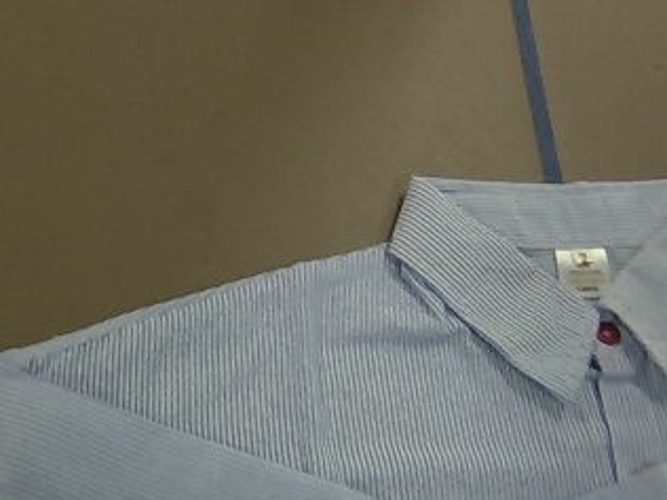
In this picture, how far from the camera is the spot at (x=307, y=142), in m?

about 0.486 m

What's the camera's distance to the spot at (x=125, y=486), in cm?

about 39.2 cm

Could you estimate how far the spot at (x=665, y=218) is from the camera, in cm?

about 51.3 cm

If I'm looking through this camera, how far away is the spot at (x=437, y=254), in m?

about 0.471 m

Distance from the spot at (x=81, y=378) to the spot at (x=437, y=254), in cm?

about 17.6 cm

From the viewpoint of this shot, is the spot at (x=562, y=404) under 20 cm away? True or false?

false

